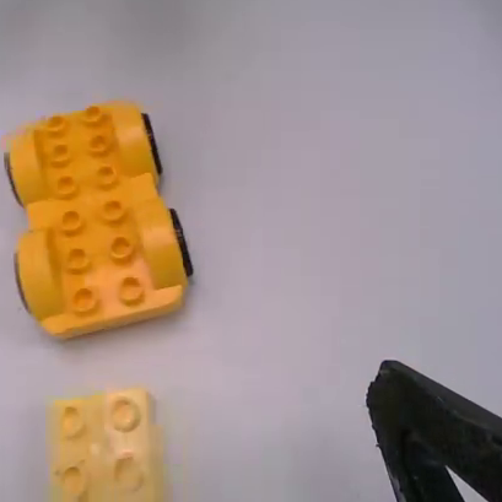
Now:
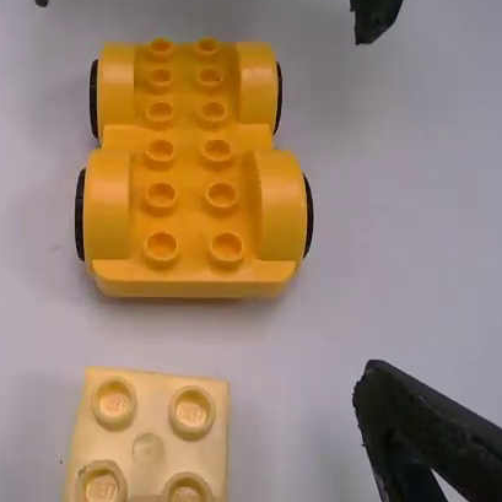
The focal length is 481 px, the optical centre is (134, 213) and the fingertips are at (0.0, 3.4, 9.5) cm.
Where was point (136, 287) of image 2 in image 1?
[74, 332]
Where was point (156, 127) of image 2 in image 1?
[65, 197]
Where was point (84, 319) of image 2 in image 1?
[44, 360]
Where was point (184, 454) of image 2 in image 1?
[122, 444]
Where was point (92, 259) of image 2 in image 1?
[38, 320]
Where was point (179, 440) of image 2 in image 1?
[118, 435]
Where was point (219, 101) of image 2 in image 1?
[108, 163]
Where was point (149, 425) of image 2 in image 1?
[97, 430]
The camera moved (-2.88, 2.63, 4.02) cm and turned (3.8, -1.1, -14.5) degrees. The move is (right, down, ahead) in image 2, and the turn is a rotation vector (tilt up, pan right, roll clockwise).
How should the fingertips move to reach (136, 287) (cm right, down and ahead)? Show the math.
In image 1: (74, 332)
Lens distortion: small
Without the rotation = (74, 332) rotated by (-3.8, 1.1, 14.5) degrees = (50, 348)
Disparity in x = 50 − 136 = -86 px
Pixels from centre = 50 − 134 = -84 px
Depth = (focal length × move right − pixels from centre × move ahead) ÷ disparity = (481 × (-2.88) − (-84) × 4.02) ÷ (-86) = (-1385.28 − (-337.68)) ÷ (-86) = -1047.6 ÷ (-86) = 12.2 cm
Right of the camera = (x − centre x) × depth ÷ focal length = (136 − 134) × 12.2 ÷ 481 = 0.1 cm
Down from the camera = (y − centre y) × depth ÷ focal length = (287 − 213) × 12.2 ÷ 481 = 1.9 cm
Offset = (right, down, depth) − fingertips = (0.1, 1.9, 12.2) − (0.0, 3.4, 9.5) = (0.1, -1.5, 2.7) cm
Between the fingers? no
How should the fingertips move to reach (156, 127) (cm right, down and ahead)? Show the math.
In image 1: (65, 197)
Lens distortion: small
Without the rotation = (65, 197) rotated by (-3.8, 1.1, 14.5) degrees = (77, 213)
Disparity in y = 213 − 127 = 86 px
Pixels from centre = 213 − 213 = 0 px
Depth = (focal length × move down − pixels from centre × move ahead) ÷ disparity = (481 × 2.63 − 0 × 4.02) ÷ 86 = (1265.03 − 0) ÷ 86 = 1265.03 ÷ 86 = 14.7 cm
Right of the camera = (x − centre x) × depth ÷ focal length = (156 − 134) × 14.7 ÷ 481 = 0.7 cm
Down from the camera = (y − centre y) × depth ÷ focal length = (127 − 213) × 14.7 ÷ 481 = -2.6 cm
Offset = (right, down, depth) − fingertips = (0.7, -2.6, 14.7) − (0.0, 3.4, 9.5) = (0.7, -6.0, 5.2) cm
Between the fingers? no
